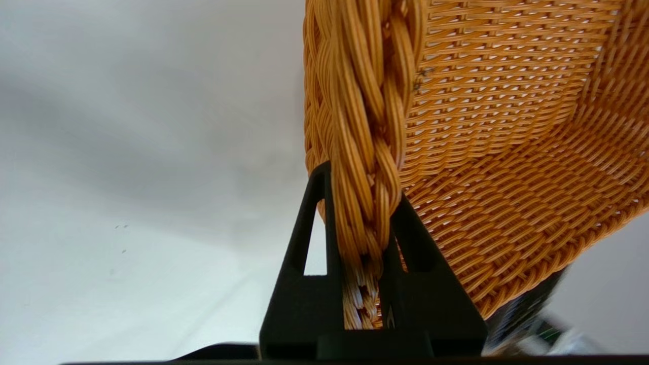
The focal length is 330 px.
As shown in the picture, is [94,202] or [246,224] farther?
[246,224]

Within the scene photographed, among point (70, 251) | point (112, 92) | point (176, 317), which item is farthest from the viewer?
point (176, 317)

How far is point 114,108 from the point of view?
0.18 m

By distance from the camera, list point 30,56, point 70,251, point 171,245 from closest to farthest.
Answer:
point 30,56 → point 70,251 → point 171,245

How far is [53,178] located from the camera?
0.579ft

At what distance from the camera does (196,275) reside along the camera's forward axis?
255 millimetres

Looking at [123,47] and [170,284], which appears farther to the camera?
[170,284]

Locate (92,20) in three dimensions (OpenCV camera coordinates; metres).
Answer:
(-0.116, -0.082, 0.159)

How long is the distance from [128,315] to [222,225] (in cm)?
9.2

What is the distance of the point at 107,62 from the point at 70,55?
0.01 meters

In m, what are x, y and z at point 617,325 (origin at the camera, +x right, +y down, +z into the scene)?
(0.710, 0.342, 0.799)

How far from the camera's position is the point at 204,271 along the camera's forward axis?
0.847 ft

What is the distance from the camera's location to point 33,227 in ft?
0.59

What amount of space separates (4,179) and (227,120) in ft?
0.39

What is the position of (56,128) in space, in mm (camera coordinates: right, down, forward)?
(-142, -30, 168)

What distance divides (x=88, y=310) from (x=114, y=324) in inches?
0.90

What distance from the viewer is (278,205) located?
27.2 centimetres

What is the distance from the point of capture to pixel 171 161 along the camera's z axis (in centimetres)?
20.9

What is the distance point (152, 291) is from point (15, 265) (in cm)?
8.0

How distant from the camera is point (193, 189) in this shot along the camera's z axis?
22.4cm

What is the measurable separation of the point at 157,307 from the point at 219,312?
5.4 centimetres

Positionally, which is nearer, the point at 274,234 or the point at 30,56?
the point at 30,56

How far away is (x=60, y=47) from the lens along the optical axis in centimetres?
15.7
